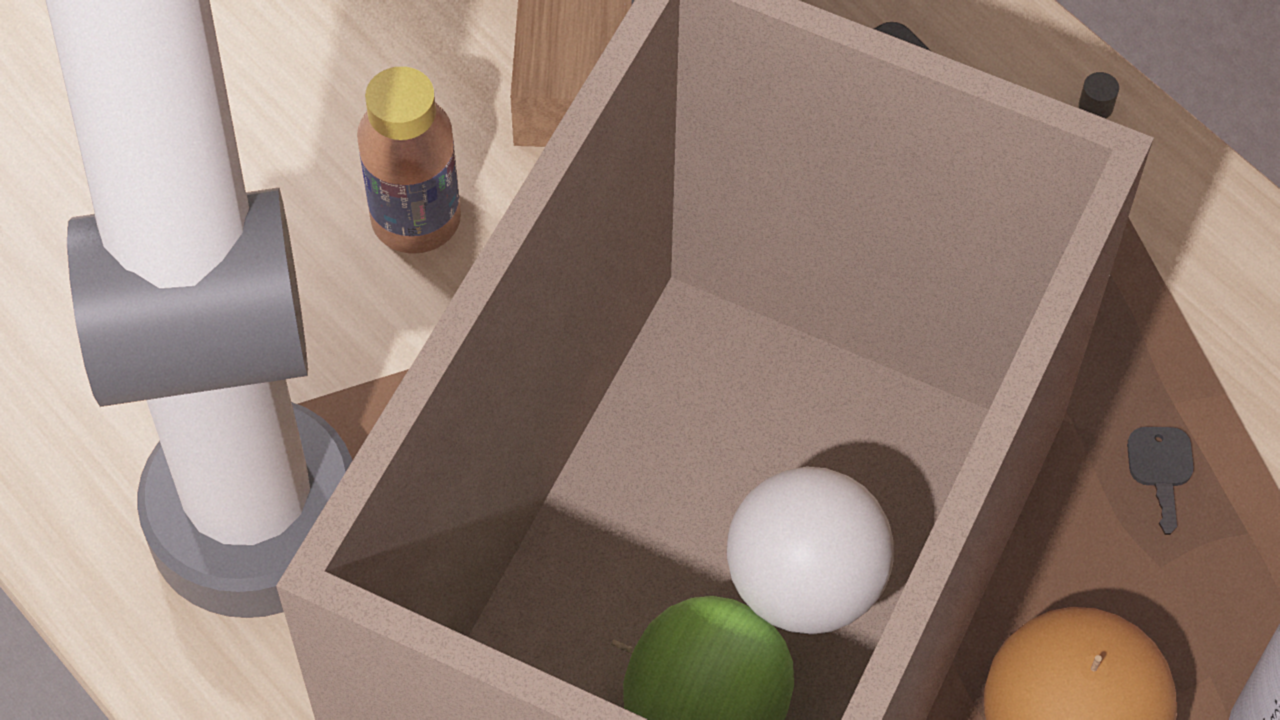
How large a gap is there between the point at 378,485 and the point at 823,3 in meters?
0.47

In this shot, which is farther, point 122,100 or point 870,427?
point 870,427

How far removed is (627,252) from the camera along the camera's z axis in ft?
3.47

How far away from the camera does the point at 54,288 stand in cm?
115.4

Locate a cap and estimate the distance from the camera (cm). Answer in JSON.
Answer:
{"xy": [1099, 94], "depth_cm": 119.1}

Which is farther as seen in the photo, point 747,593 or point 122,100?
point 747,593

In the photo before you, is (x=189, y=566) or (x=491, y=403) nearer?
(x=491, y=403)

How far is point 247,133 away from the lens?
1.20 meters

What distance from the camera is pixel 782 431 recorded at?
3.652 feet

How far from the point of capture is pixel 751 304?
1.14m

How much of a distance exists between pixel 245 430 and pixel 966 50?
0.44 m

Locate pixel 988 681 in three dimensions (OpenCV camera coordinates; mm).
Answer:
(141, 130, 1013)

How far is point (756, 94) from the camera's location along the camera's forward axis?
1.00m

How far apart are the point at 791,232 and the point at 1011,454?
21.4 centimetres

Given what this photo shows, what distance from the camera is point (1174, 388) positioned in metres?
1.13

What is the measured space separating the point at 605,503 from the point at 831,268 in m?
0.14

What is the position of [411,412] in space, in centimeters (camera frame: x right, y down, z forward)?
(-7.9, 1.8, 87.0)

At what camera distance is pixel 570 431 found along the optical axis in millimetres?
1089

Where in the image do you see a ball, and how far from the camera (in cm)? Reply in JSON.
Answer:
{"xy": [810, 550], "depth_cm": 97.6}
